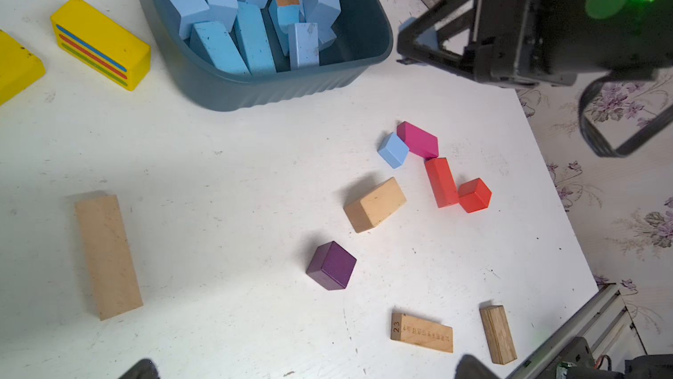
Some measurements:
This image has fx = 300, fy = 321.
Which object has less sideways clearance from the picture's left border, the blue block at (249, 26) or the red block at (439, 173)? The blue block
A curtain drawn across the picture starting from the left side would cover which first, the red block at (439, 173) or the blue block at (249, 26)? The blue block
